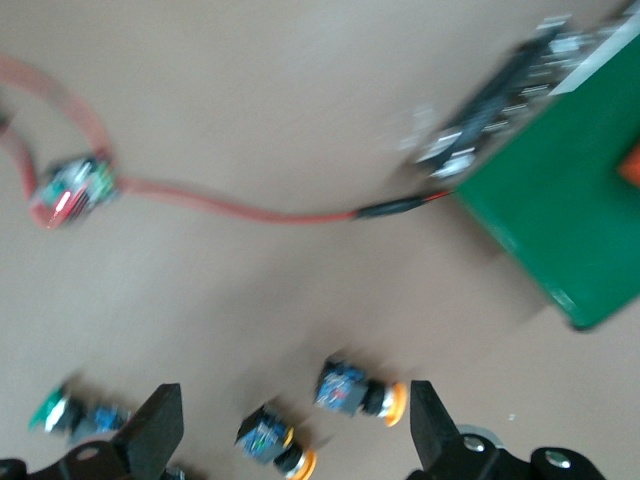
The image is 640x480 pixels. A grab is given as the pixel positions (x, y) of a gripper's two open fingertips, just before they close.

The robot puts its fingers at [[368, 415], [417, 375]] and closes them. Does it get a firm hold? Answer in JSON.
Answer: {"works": true}

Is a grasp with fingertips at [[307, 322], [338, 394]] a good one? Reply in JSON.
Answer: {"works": false, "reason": "finger_hits_object"}

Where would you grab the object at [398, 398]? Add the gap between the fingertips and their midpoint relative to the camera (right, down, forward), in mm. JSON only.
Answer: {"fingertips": [[351, 416], [372, 350]], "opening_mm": 79, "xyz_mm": [36, 133, 366]}

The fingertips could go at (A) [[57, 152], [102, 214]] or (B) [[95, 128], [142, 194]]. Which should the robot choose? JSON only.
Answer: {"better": "A", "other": "misses"}

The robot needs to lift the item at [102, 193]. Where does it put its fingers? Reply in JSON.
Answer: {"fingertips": [[54, 152], [100, 217]]}

